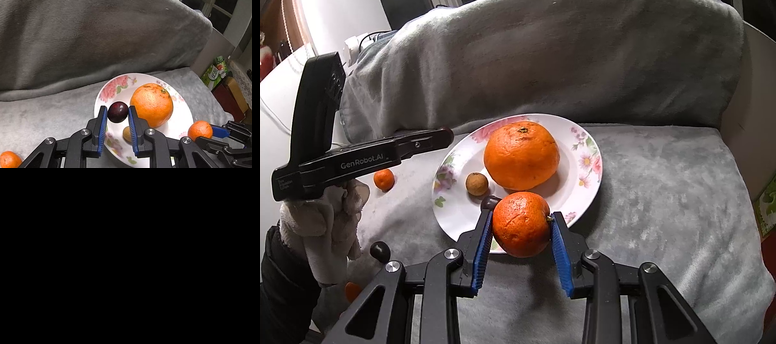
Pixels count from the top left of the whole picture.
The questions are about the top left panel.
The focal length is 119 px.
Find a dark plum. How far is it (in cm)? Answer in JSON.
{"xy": [118, 112], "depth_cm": 11.2}
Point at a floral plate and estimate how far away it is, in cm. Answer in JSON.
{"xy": [184, 125], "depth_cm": 18.0}
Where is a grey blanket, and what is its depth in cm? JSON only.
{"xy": [43, 112], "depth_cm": 15.9}
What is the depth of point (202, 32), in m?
0.27
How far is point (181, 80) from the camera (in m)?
0.31
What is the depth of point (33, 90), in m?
0.18
